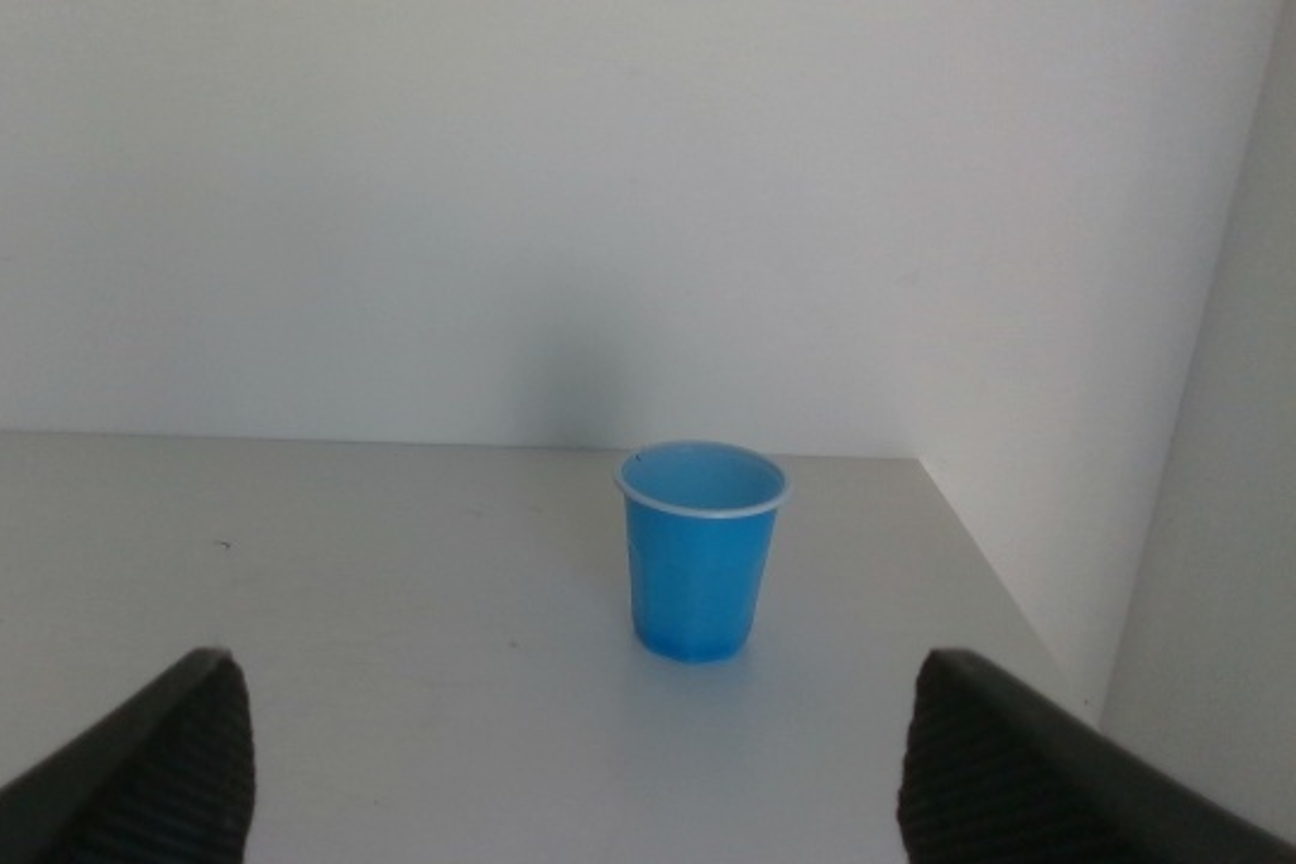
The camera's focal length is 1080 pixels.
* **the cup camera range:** 428 mm
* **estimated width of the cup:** 57 mm
